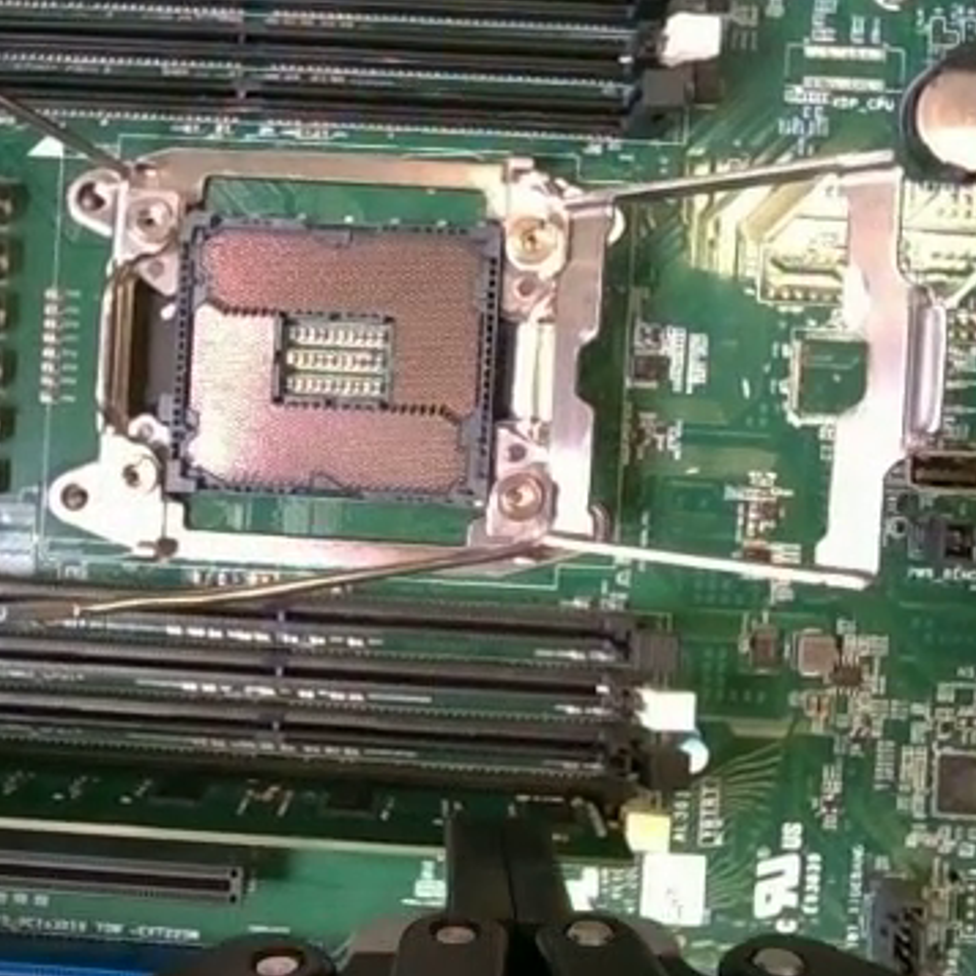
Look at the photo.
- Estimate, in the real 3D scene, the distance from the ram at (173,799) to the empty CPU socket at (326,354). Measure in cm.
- In the real scene, the ram at (173,799) and the empty CPU socket at (326,354) are separated by 8.3 cm, point to point.
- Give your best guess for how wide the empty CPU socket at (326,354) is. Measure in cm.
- The real width of the empty CPU socket at (326,354) is roughly 5.8 cm.
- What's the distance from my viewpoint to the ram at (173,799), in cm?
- The camera is separated from the ram at (173,799) by 18.4 cm.
